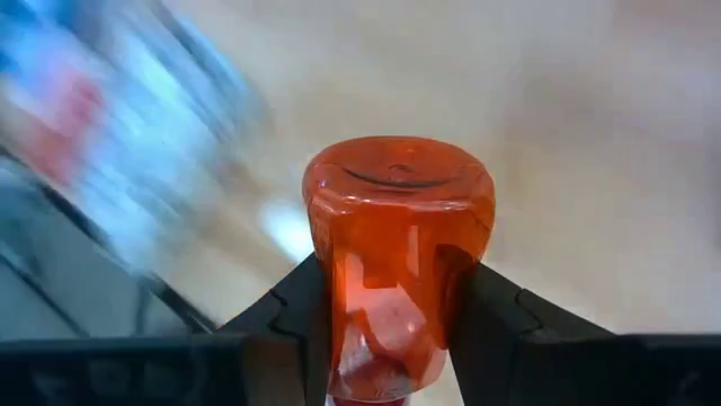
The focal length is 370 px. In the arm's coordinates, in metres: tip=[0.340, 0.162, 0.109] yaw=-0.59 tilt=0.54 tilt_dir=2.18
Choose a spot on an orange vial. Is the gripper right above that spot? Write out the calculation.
Orange vial: pixel (397, 254)
Where the gripper would land: (478, 205)
Offset right in the picture ≈ 0.014 m (measured parallel to the ground, though from here the point appears left of the landing spot)
Offset up in the picture ≈ 0.014 m (measured parallel to the ground, though from here the point appears below the landing spot)
Picture right, in the arm's axes = (cos(yaw), sin(yaw)) = (cos(-0.59), sin(-0.59)) = (0.831, -0.556)
Picture up, in the arm's axes = (-sin(yaw), cos(yaw)) = (0.556, 0.831)
Move = offset right × picture right + offset up × picture up = 0.014 × (0.831, -0.556) + 0.014 × (0.556, 0.831) = (0.019, 0.004) m
New position = tip + move = (0.340, 0.162) + (0.019, 0.004) = (0.359, 0.166) m
Length of the move = √(0.019² + 0.004²) = 0.019 m
Lined up (within 0.02 m)? 0.019 < 0.02, so yes
